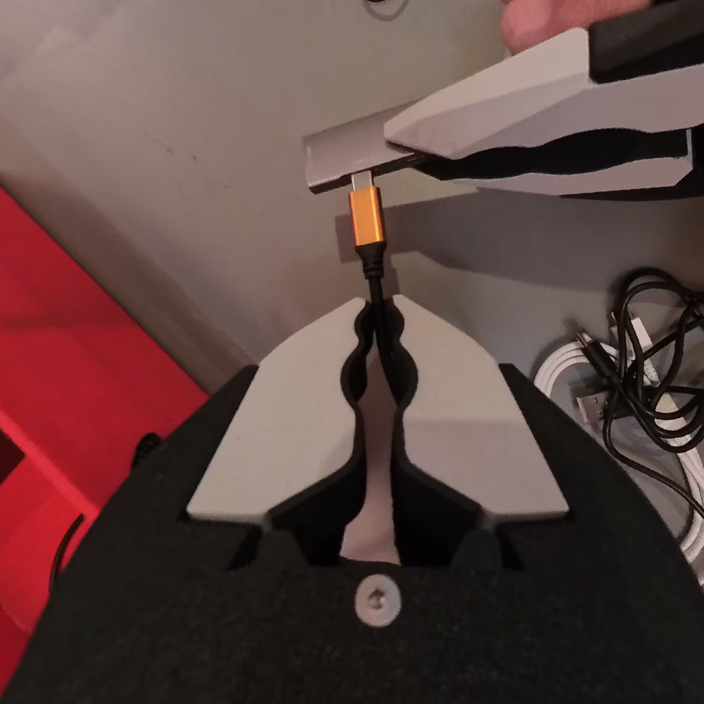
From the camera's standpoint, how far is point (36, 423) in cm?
12.3

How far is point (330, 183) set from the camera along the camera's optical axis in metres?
0.14

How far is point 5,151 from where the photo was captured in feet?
0.75

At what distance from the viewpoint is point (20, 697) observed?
0.165ft

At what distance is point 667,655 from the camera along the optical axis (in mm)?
46

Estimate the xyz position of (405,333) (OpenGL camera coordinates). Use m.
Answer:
(0.015, 0.006, -0.105)

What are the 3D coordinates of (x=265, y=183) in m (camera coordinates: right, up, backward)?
(-0.044, 0.088, -0.200)

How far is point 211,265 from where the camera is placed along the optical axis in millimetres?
211

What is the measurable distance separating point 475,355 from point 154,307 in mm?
188

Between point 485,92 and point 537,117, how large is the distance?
0.02m

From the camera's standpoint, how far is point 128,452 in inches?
5.55

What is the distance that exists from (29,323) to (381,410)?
0.15 meters

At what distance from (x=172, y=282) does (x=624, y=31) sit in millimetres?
213

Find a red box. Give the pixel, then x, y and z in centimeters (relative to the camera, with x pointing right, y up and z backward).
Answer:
(13,319), at (-12.2, 1.3, -15.2)

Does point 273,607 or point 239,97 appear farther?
point 239,97

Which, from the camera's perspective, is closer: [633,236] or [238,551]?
[238,551]

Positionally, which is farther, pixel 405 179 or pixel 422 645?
pixel 405 179

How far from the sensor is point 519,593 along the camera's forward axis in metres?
0.05
